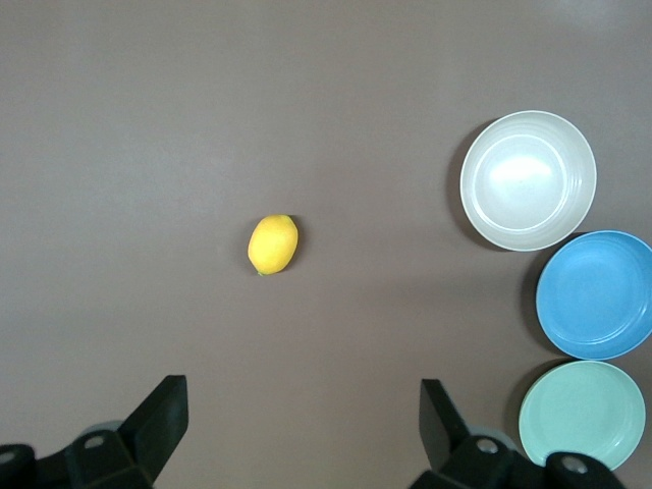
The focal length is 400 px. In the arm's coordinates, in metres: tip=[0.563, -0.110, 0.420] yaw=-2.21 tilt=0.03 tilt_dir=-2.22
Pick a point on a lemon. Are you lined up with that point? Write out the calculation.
Lemon: pixel (273, 243)
Going straight down, the gripper lands at: (314, 265)
Error right in the image ≈ -0.053 m
Error up in the image ≈ 0.038 m
Image right, in the arm's axes = (cos(yaw), sin(yaw)) = (cos(-2.21), sin(-2.21)) = (-0.597, -0.803)
Image up, in the arm's axes = (-sin(yaw), cos(yaw)) = (0.803, -0.597)
Move = error right · image right + error up · image up = -0.053 · (-0.597, -0.803) + 0.038 · (0.803, -0.597) = (0.062, 0.020) m
New position = tip + move = (0.563, -0.110) + (0.062, 0.020) = (0.625, -0.090) m
Distance to move = √(0.062² + 0.020²) = 0.065 m
Lined up (within 0.02 m)? 0.065 ≥ 0.02, so no
